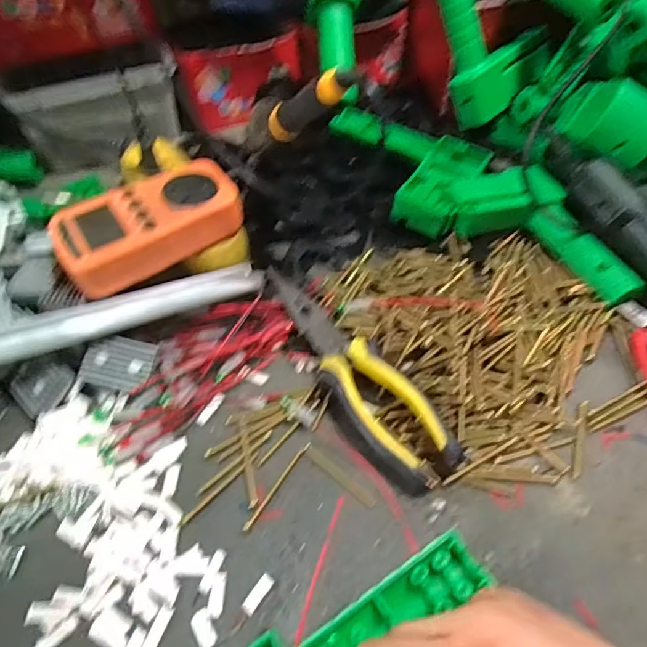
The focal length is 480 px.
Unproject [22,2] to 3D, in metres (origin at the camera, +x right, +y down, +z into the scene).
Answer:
(-0.279, -0.298, 0.446)

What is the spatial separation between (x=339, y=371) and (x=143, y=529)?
0.489 ft

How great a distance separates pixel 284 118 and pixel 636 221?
283 millimetres

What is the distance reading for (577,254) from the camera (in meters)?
0.381

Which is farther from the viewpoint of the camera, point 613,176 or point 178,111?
point 178,111

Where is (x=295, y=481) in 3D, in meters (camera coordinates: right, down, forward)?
(-0.017, 0.098, 0.299)

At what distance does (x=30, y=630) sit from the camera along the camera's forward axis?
9.80 inches

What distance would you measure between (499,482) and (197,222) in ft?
0.870

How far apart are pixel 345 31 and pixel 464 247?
0.866ft

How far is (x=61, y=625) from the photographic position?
250mm

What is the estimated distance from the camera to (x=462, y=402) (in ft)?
1.022

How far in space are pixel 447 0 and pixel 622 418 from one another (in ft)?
1.314

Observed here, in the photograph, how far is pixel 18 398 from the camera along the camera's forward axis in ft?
1.062

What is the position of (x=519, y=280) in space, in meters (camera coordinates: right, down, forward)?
(0.157, -0.034, 0.385)

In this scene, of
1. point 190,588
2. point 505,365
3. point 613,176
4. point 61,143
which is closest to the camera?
point 190,588

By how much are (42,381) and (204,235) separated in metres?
0.148

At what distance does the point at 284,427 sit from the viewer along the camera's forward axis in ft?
1.038

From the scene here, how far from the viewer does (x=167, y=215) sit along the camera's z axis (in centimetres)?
34.3

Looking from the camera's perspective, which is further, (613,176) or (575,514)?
(613,176)

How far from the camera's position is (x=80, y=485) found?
0.292 meters

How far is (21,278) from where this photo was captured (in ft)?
1.146

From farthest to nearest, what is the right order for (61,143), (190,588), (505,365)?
(61,143) > (505,365) > (190,588)

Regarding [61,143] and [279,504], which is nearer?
[279,504]
